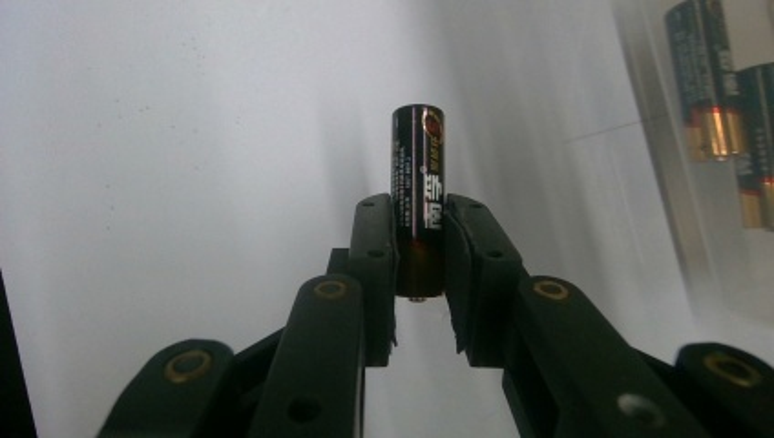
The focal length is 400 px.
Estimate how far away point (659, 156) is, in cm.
15.2
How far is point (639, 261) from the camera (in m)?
0.15
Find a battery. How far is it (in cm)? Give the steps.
Pixel: (417, 194)
Edges: (418, 104), (418, 298)
Span in pixels = 298 - 104 = 194 px
Actual span ≈ 4.9 cm
Depth = focal length × actual span / span in pixels = 400 × 4.9 / 194 = 10.1 cm
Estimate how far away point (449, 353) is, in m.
0.14
